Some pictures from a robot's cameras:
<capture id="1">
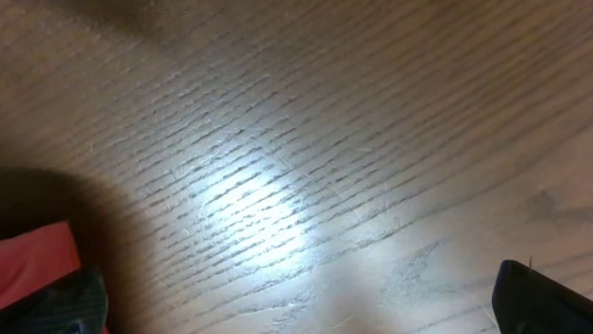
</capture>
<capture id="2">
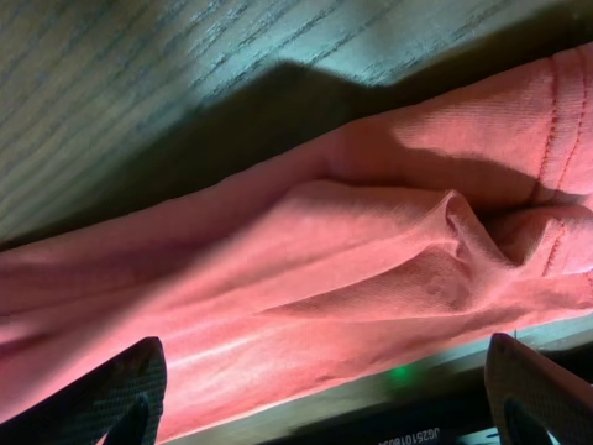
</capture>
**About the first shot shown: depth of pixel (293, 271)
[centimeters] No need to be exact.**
20

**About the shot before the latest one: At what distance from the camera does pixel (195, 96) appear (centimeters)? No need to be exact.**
16

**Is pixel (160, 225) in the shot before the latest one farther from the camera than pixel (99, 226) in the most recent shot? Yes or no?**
yes

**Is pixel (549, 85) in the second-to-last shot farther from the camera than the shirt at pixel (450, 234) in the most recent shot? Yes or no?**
yes

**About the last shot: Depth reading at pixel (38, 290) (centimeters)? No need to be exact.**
15

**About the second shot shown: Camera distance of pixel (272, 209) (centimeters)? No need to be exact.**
12

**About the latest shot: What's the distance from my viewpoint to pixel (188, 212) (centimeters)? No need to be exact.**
13

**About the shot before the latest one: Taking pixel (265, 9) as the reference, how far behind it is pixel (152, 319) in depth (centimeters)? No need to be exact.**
6

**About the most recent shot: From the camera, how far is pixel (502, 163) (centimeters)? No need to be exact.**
11

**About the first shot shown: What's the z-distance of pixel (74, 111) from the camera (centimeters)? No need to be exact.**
15

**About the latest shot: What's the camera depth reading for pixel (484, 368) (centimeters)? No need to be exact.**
24

